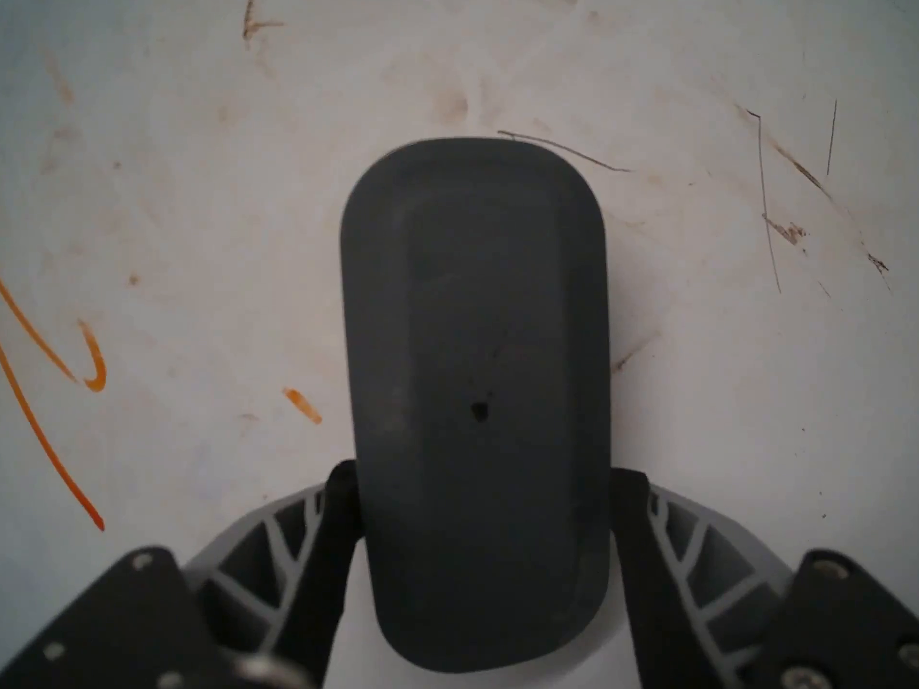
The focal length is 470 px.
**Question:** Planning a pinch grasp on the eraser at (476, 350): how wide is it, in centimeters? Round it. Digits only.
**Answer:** 6

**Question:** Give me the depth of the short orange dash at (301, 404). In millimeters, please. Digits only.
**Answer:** 116

